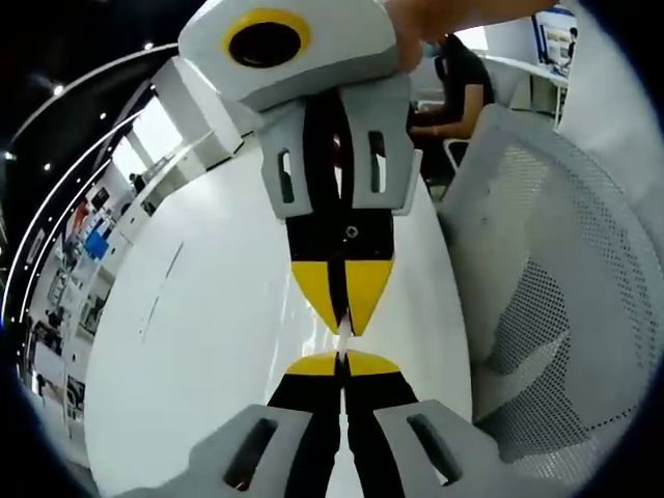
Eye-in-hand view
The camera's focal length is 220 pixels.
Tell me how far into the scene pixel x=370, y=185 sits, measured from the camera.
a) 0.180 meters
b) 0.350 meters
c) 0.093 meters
c) 0.093 meters
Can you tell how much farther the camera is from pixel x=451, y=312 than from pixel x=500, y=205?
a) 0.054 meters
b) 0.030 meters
b) 0.030 meters
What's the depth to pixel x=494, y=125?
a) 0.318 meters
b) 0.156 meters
b) 0.156 meters
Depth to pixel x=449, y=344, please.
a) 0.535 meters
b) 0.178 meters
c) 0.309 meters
b) 0.178 meters
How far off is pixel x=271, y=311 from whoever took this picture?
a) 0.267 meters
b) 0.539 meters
a) 0.267 meters
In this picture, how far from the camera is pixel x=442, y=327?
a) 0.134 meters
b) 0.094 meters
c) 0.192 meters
c) 0.192 meters
